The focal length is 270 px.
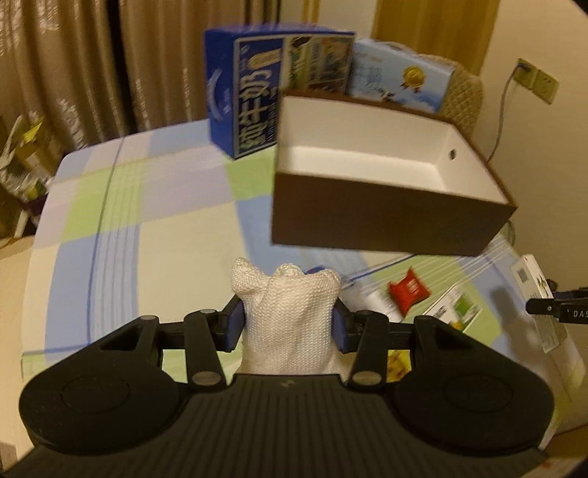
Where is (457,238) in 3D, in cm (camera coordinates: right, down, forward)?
(24.3, 0.6, 33.8)

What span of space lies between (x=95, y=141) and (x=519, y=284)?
180.7 centimetres

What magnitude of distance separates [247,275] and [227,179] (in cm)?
33.3

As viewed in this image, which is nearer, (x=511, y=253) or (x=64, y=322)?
(x=64, y=322)

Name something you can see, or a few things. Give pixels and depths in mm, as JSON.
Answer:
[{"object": "blue carton", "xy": [243, 92], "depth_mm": 383}, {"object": "white knitted pouch", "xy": [289, 316], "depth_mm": 124}, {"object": "checked tablecloth", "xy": [147, 221], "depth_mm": 368}, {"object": "open brown box", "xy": [386, 221], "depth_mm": 316}, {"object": "red packet", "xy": [409, 291], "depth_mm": 302}]

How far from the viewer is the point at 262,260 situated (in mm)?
345

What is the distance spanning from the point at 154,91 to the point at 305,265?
53.78 inches

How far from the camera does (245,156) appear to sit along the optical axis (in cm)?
48.6

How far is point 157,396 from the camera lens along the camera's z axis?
50 millimetres

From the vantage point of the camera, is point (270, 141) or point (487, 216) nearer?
point (487, 216)

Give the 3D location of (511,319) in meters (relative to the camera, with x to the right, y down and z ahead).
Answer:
(0.341, 0.130, 0.296)

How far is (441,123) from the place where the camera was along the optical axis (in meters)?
0.448

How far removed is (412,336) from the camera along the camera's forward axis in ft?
0.288

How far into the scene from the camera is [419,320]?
0.295ft

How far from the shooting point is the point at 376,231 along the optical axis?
333mm

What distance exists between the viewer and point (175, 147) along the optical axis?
19.36 inches

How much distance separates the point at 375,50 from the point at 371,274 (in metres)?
0.459

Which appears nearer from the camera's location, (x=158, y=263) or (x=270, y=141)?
(x=158, y=263)
